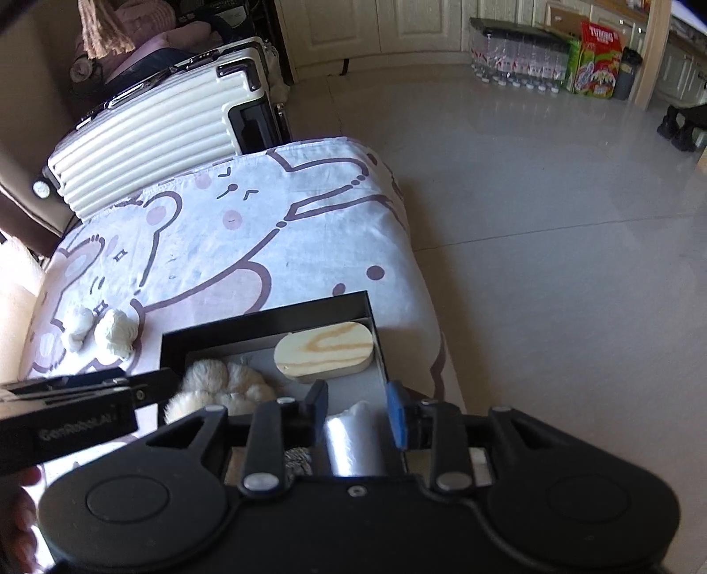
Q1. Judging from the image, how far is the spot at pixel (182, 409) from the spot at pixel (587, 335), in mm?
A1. 597mm

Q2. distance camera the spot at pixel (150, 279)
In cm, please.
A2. 40.0cm

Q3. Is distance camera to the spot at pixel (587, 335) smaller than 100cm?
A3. yes

